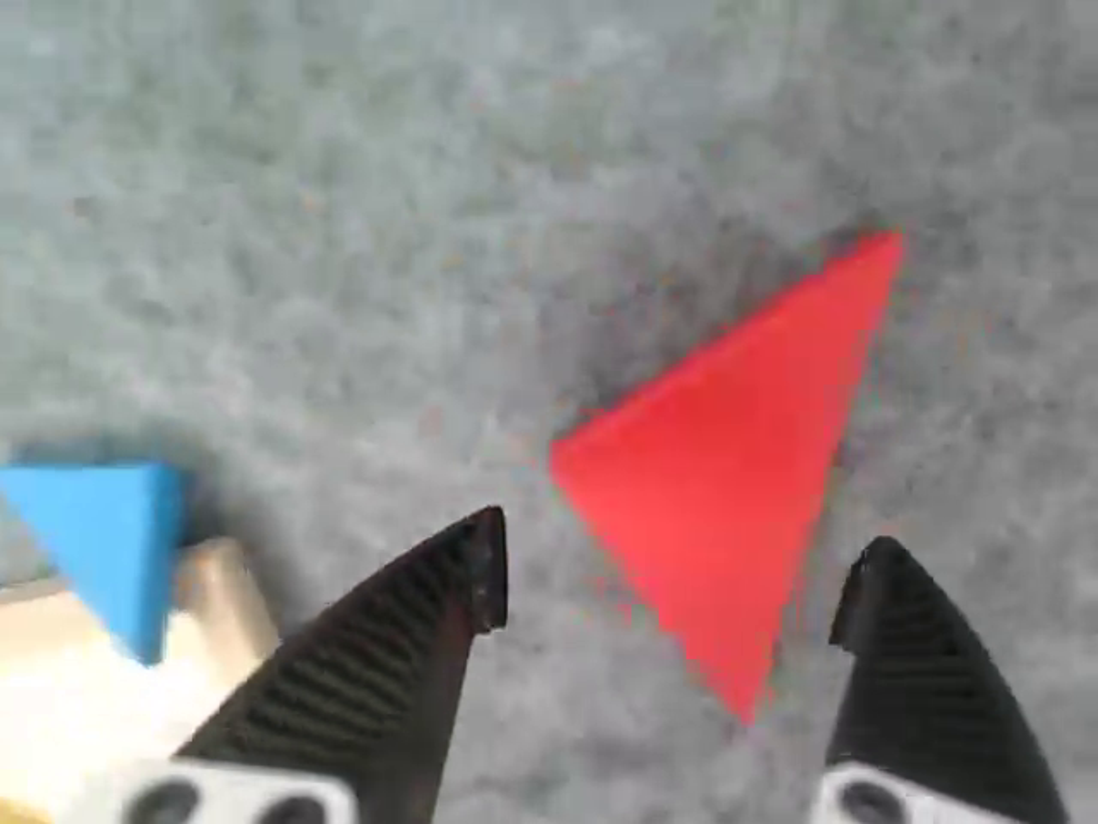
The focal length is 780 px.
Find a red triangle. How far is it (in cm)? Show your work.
Location: (729, 447)
Opposite edges: (609, 410), (825, 479)
Span in the image = sqrt((825 - 609)**2 + (479 - 410)**2) = 227 px
Actual span ~ 3.9 cm
Depth = focal length * actual span / span in the image = 780 * 3.9 / 227 = 13.4 cm
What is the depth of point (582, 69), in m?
0.121
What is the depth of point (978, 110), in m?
0.123
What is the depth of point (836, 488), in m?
0.146
